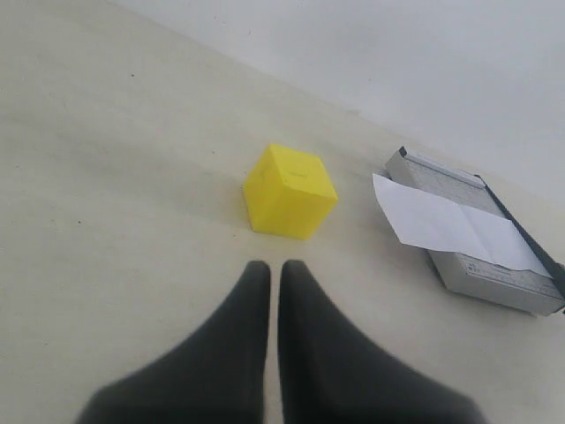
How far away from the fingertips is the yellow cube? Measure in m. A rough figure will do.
0.25

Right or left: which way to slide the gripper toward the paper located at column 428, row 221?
right

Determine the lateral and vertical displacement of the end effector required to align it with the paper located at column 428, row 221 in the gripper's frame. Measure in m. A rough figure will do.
0.18 to the right; 0.14 down

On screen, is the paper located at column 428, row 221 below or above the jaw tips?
above

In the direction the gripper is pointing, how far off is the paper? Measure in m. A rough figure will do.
0.35

